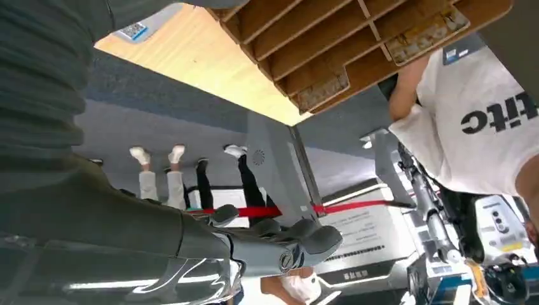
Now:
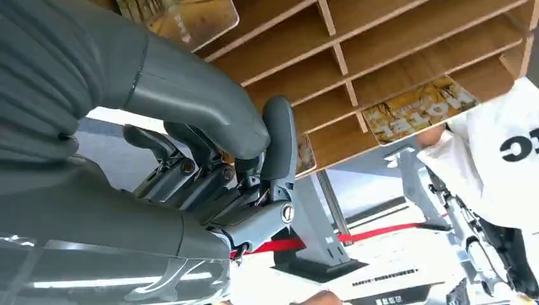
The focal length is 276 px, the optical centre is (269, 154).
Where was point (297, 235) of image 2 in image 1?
[273, 203]
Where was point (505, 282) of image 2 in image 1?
[457, 249]
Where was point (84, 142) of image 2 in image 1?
hidden
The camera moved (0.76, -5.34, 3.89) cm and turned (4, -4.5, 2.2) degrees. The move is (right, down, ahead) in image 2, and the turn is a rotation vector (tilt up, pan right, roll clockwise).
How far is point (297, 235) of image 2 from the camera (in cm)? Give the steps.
Match in image 1: (273, 203)
Lens distortion: small
Without the rotation = (273, 203) rotated by (-4, 4.5, -2.2) degrees = (297, 223)
Parallax in y = 223 - 235 = -12 px
Pixels from centre = 223 - 154 = 69 px
Depth = (focal length × move down - pixels from centre × move ahead) / parallax = (276 × (-5.34) - 69 × 3.89) / (-12) = (-1473.84 - 268.41) / (-12) = -1742.25 / (-12) = 145.2 cm
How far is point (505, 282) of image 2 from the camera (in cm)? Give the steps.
Match in image 1: (457, 249)
Lens distortion: small
Without the rotation = (457, 249) rotated by (-4, 4.5, -2.2) degrees = (501, 269)
Parallax in y = 269 - 282 = -13 px
Pixels from centre = 269 - 154 = 115 px
Depth = (focal length × move down - pixels from centre × move ahead) / parallax = (276 × (-5.34) - 115 × 3.89) / (-13) = (-1473.84 - 447.35) / (-13) = -1921.19 / (-13) = 147.8 cm
